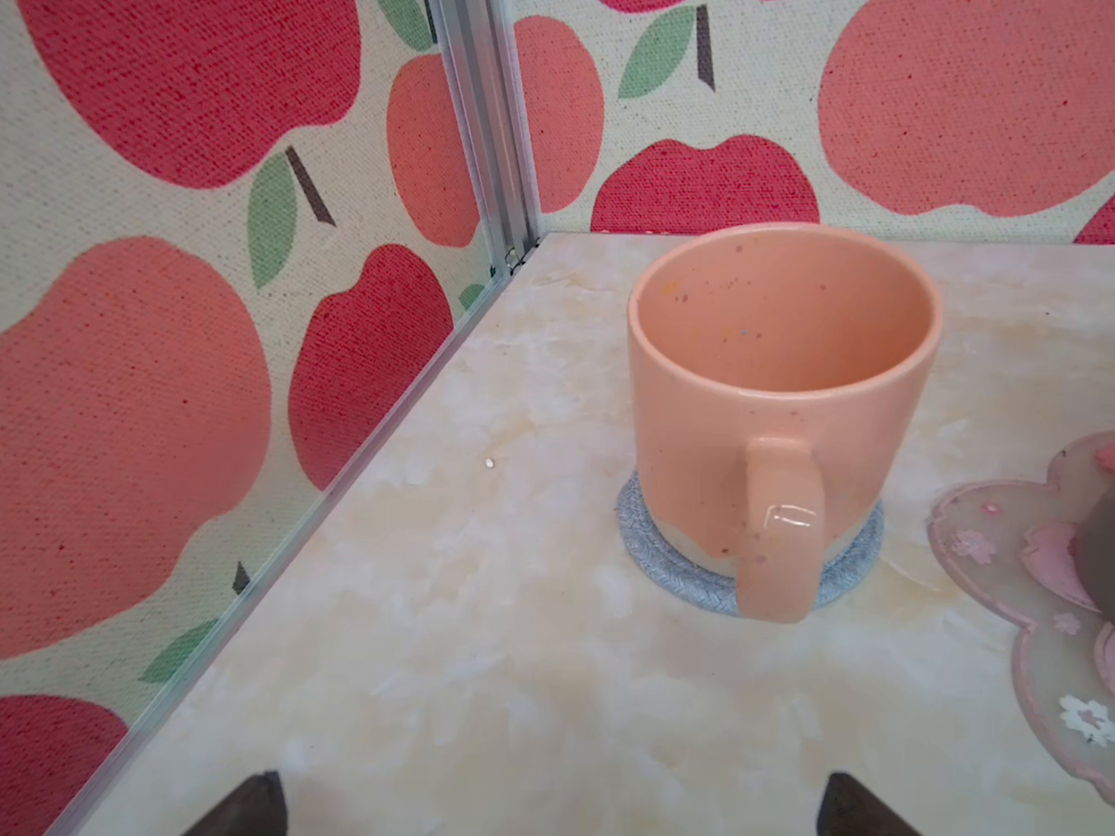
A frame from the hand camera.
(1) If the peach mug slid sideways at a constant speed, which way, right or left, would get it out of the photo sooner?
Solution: Right
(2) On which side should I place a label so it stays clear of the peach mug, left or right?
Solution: Left
